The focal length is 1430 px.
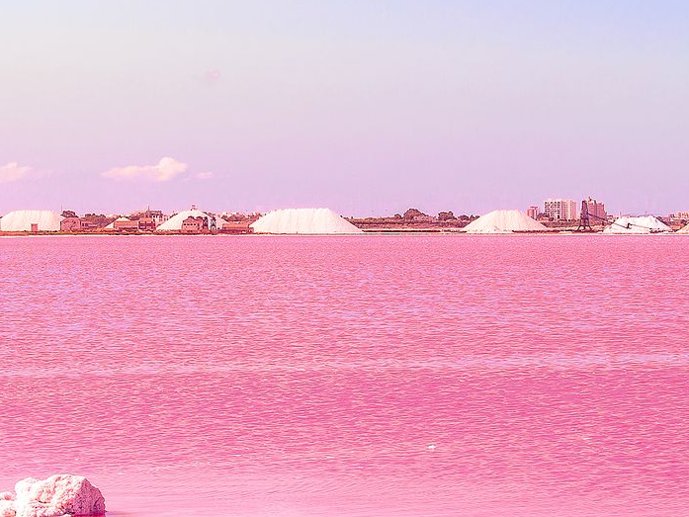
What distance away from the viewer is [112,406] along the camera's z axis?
25.4 m

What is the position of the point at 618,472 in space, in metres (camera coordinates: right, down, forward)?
(3.61, 2.82, 18.82)

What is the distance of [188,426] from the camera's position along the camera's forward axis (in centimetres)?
2277

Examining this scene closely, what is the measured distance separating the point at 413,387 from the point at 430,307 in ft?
101

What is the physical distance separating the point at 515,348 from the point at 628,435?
1641cm

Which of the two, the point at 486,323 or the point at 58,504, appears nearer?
the point at 58,504

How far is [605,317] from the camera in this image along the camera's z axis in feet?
174

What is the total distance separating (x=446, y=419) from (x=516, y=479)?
5.91m

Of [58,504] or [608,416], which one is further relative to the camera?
[608,416]

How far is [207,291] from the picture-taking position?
250 ft

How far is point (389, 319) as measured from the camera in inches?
2010

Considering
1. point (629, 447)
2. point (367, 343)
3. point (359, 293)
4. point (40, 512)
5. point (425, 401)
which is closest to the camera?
point (40, 512)

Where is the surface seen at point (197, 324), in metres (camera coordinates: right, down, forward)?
(-4.94, 2.22, 47.97)

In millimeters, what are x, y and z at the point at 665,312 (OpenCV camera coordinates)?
(12463, 2123, 55786)

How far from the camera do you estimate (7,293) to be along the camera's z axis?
7323cm

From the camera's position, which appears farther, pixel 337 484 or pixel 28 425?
pixel 28 425

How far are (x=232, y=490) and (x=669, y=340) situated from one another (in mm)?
26859

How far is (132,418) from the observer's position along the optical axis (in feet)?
77.9

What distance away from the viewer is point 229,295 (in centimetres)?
7148

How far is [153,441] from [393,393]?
24.5ft

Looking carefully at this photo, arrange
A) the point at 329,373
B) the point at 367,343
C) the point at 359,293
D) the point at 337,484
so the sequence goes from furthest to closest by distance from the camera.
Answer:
the point at 359,293, the point at 367,343, the point at 329,373, the point at 337,484

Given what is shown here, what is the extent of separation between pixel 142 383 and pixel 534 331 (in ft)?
62.1

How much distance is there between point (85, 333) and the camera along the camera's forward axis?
43.5 meters
